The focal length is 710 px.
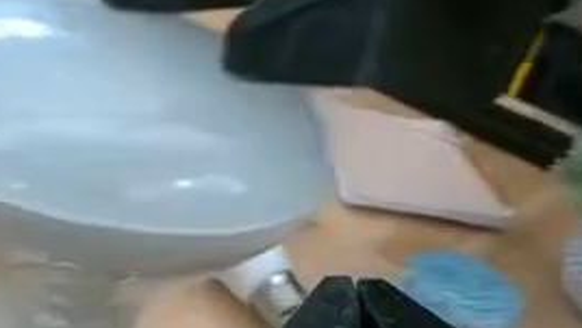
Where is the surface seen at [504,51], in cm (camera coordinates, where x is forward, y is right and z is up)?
(16.5, 4.9, 2.6)

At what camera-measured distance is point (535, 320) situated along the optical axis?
423 millimetres

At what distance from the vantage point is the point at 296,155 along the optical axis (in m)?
0.134

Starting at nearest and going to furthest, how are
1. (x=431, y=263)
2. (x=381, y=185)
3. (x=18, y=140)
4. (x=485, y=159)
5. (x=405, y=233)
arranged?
1. (x=18, y=140)
2. (x=431, y=263)
3. (x=405, y=233)
4. (x=381, y=185)
5. (x=485, y=159)

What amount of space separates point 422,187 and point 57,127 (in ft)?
1.482

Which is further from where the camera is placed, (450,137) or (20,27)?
(450,137)

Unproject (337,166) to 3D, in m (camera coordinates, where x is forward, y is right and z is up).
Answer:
(0.525, 0.034, -0.002)

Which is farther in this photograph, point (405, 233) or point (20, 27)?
point (405, 233)

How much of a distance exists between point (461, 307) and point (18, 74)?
0.273 metres

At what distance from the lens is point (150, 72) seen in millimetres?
132

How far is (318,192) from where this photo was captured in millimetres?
131

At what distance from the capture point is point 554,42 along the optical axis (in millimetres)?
172

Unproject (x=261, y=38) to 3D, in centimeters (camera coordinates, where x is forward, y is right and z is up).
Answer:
(12.9, -0.5, 2.3)

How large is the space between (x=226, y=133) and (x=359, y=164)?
17.05 inches

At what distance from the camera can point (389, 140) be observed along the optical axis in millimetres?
621

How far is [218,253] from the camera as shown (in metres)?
0.118

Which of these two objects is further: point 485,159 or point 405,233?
point 485,159

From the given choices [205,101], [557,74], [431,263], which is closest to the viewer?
[205,101]

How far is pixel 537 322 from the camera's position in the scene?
1.381ft

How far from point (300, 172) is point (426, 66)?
0.051 m

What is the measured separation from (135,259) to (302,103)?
5.2 cm

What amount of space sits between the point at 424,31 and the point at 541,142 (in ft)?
1.895

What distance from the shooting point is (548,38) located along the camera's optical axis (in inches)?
6.79
